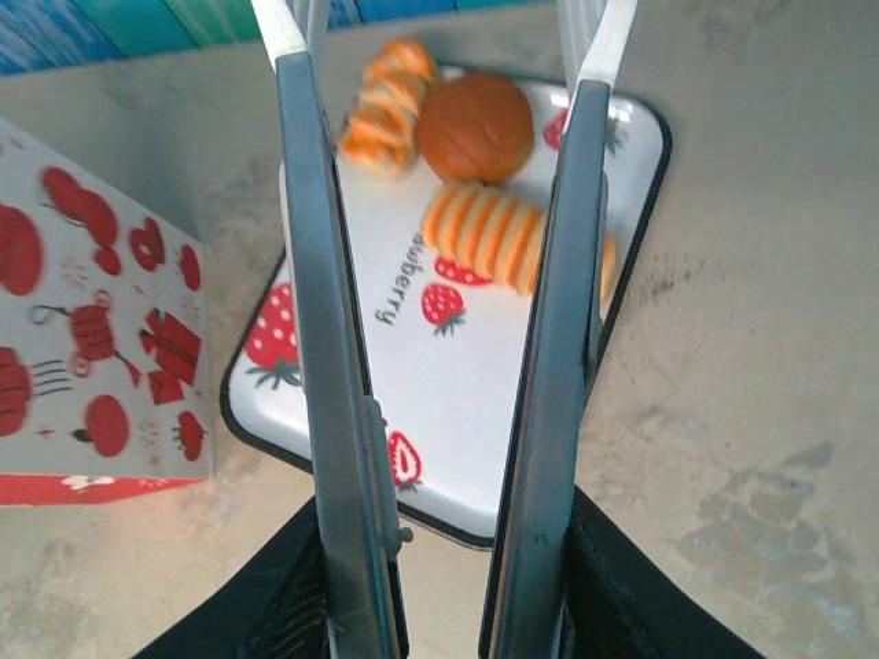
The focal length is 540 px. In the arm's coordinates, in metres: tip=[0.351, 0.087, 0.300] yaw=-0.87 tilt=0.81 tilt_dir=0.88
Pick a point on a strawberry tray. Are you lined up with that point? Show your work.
Strawberry tray: pixel (460, 412)
Going straight down, the gripper lands at: (447, 509)
Gap right in the image ≈ -0.047 m, ignoring height (the point only appears right of the landing spot because of the viewpoint)
Gap up in the image ≈ 0.062 m
Image right, in the arm's axes = (cos(yaw), sin(yaw)) = (cos(-0.87), sin(-0.87)) = (0.645, -0.764)
Image up, in the arm's axes = (-sin(yaw), cos(yaw)) = (0.764, 0.645)
Move = gap right × image right + gap up × image up = -0.047 × (0.645, -0.764) + 0.062 × (0.764, 0.645) = (0.017, 0.076) m
New position = tip + move = (0.351, 0.087) + (0.017, 0.076) = (0.368, 0.163) m
Distance to move = √(0.017² + 0.076²) = 0.078 m
Lined up (within 0.02 m)? 0.078 ≥ 0.02, so no
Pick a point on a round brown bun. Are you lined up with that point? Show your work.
Round brown bun: pixel (474, 126)
Going straight down, the gripper lands at: (447, 509)
Gap right in the image ≈ -0.023 m, ignoring height (the point only appears right of the landing spot because of the viewpoint)
Gap up in the image ≈ 0.266 m
Image right, in the arm's axes = (cos(yaw), sin(yaw)) = (cos(-0.87), sin(-0.87)) = (0.645, -0.764)
Image up, in the arm's axes = (-sin(yaw), cos(yaw)) = (0.764, 0.645)
Move = gap right × image right + gap up × image up = -0.023 × (0.645, -0.764) + 0.266 × (0.764, 0.645) = (0.188, 0.189) m
New position = tip + move = (0.351, 0.087) + (0.188, 0.189) = (0.539, 0.276) m
Distance to move = √(0.188² + 0.189²) = 0.267 m
Lined up (within 0.02 m)? 0.267 ≥ 0.02, so no
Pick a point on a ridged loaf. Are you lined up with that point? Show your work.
Ridged loaf: pixel (488, 234)
Going straight down, the gripper lands at: (447, 509)
Gap right in the image ≈ -0.017 m, ignoring height (the point only appears right of the landing spot because of the viewpoint)
Gap up in the image ≈ 0.181 m
Image right, in the arm's axes = (cos(yaw), sin(yaw)) = (cos(-0.87), sin(-0.87)) = (0.645, -0.764)
Image up, in the arm's axes = (-sin(yaw), cos(yaw)) = (0.764, 0.645)
Move = gap right × image right + gap up × image up = -0.017 × (0.645, -0.764) + 0.181 × (0.764, 0.645) = (0.127, 0.130) m
New position = tip + move = (0.351, 0.087) + (0.127, 0.130) = (0.478, 0.217) m
Distance to move = √(0.127² + 0.130²) = 0.182 m
Lined up (within 0.02 m)? 0.182 ≥ 0.02, so no
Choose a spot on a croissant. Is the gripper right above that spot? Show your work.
Croissant: pixel (385, 96)
Going straight down, the gripper lands at: (447, 509)
Gap right in the image ≈ -0.093 m
Gap up in the image ≈ 0.305 m
Image right, in the arm's axes = (cos(yaw), sin(yaw)) = (cos(-0.87), sin(-0.87)) = (0.645, -0.764)
Image up, in the arm's axes = (-sin(yaw), cos(yaw)) = (0.764, 0.645)
Move = gap right × image right + gap up × image up = -0.093 × (0.645, -0.764) + 0.305 × (0.764, 0.645) = (0.173, 0.268) m
New position = tip + move = (0.351, 0.087) + (0.173, 0.268) = (0.524, 0.355) m
Distance to move = √(0.173² + 0.268²) = 0.319 m
Lined up (within 0.02 m)? 0.319 ≥ 0.02, so no
